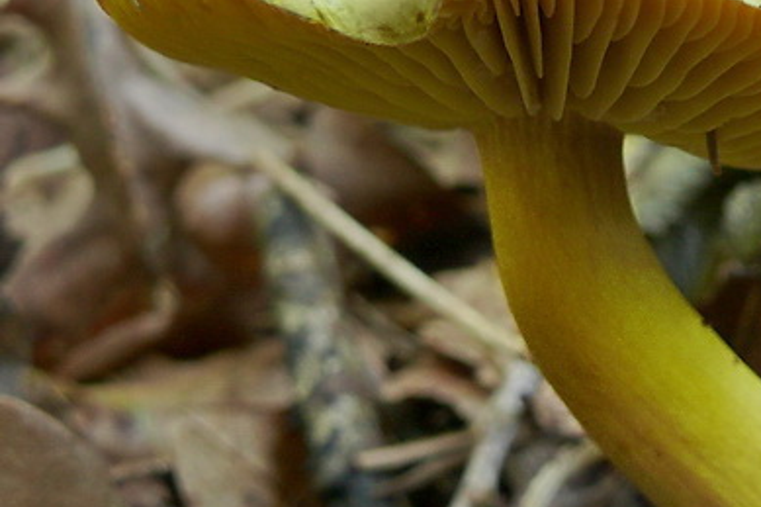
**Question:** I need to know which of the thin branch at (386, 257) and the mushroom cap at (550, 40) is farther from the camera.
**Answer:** the thin branch

